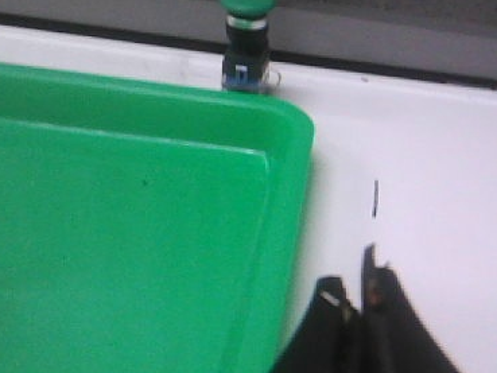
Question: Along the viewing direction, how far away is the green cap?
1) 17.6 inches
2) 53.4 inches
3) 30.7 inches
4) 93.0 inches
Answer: 1)

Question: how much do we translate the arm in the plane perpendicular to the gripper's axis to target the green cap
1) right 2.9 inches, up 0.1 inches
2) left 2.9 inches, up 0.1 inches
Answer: 2)

